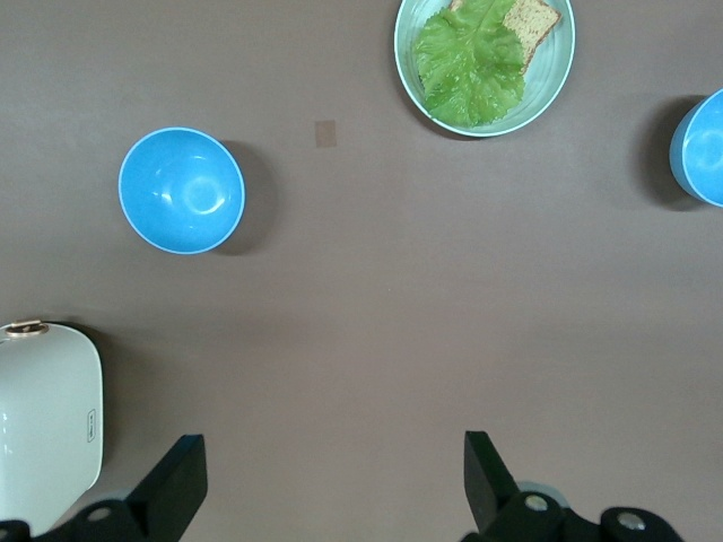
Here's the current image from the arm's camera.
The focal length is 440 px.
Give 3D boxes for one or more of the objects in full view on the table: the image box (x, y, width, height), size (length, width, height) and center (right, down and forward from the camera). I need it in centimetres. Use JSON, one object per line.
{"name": "blue bowl", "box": [119, 128, 126, 126], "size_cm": [13.3, 12.4, 5.1], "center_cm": [-19.7, -8.9, 49.7]}

